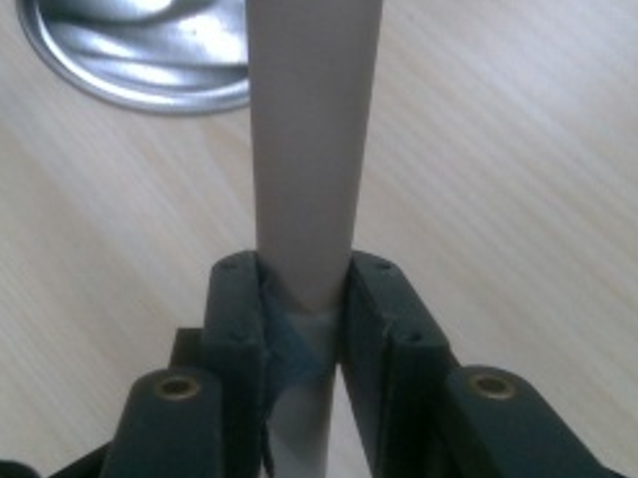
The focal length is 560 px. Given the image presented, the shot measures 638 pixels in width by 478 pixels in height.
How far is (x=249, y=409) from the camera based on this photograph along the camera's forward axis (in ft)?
0.246

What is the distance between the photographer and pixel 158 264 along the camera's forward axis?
0.206 meters

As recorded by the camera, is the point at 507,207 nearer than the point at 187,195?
No

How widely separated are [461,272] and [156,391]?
0.180m

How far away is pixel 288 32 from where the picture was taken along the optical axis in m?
0.068

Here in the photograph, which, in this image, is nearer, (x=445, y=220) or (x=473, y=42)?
(x=445, y=220)

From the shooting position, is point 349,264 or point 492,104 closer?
point 349,264

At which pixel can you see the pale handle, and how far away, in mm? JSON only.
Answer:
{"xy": [311, 117], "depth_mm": 74}

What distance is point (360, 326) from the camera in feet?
0.292

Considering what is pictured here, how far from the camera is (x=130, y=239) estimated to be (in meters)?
0.207

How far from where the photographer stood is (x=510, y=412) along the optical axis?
0.067 m

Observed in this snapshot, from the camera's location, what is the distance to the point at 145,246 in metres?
0.207

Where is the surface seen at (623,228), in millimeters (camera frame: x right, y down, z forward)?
(126, -4, 253)

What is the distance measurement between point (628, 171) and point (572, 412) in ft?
0.374

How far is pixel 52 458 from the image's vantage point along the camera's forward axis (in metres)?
0.172

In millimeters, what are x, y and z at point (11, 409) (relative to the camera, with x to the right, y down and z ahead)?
(-103, 57, 175)

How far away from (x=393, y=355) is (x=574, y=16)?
11.08 inches

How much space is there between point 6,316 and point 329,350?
14.5 cm
